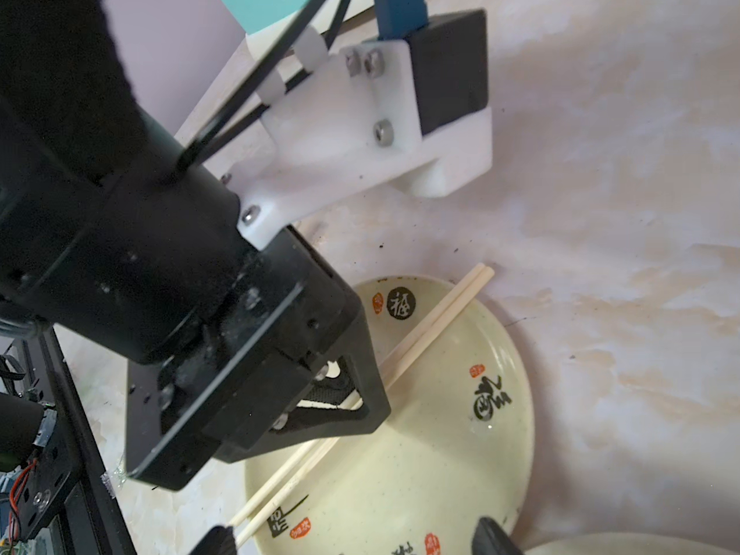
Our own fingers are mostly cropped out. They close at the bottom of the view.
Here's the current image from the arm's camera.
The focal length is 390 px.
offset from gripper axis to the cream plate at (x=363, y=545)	4 mm to the right, 73 mm down.
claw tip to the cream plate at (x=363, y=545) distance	90 mm.
